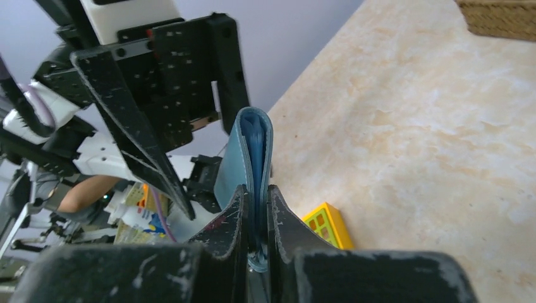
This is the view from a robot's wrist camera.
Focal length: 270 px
Tell me which way, left or right, the TCP should go for the wicker tray at column 497, row 18.
It's right for the wicker tray at column 497, row 18.
What advance is still needed to bring the fingertips level with the wicker tray at column 497, row 18?
About 24.8 cm along the axis.
